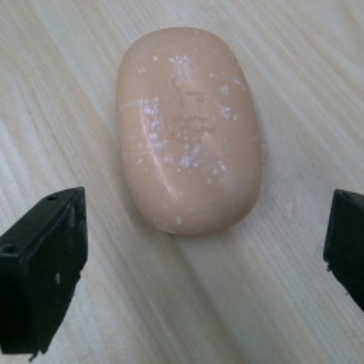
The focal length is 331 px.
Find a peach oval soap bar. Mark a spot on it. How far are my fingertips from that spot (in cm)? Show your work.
Where the fingertips would meet: pixel (199, 200), depth ~ 11.2 cm
Peach oval soap bar: pixel (187, 128), depth ~ 12.9 cm
Ahead = object depth - fingertip depth = 12.9 - 11.2 = 1.7 cm
Right of the fingertips ~ -0.4 cm
Down from the fingertips ~ -2.7 cm
Straight-line distance = sqrt(ahead**2 + right**2 + down**2) = sqrt(1.7**2 + (-0.4)**2 + (-2.7)**2) = 3.2 cm
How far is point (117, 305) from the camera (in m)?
0.141
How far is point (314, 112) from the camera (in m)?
0.162
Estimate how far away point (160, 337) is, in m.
0.139
